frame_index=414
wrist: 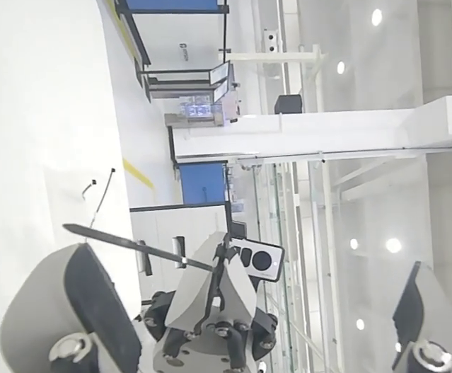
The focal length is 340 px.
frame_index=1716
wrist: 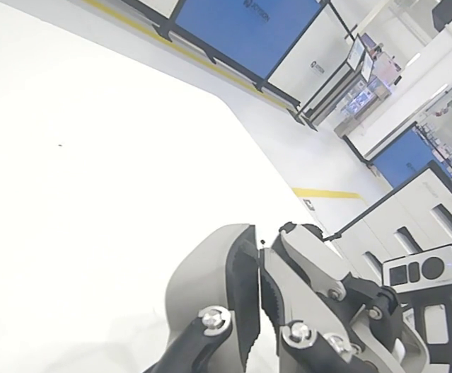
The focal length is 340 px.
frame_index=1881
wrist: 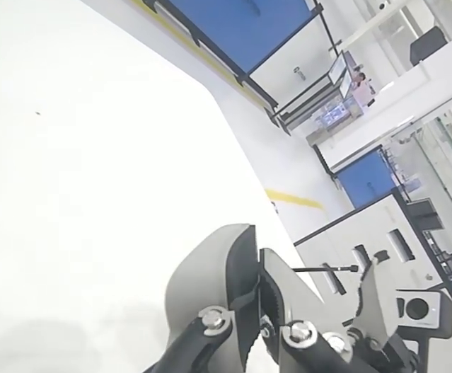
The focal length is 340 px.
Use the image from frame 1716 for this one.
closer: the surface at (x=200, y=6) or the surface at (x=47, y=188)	surface at (x=47, y=188)
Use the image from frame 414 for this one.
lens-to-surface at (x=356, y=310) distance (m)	4.91
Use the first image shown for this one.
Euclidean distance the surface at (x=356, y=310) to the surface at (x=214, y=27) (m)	4.50
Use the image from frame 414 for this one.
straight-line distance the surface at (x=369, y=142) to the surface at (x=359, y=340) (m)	3.29
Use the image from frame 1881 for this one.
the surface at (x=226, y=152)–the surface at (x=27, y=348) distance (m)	0.46
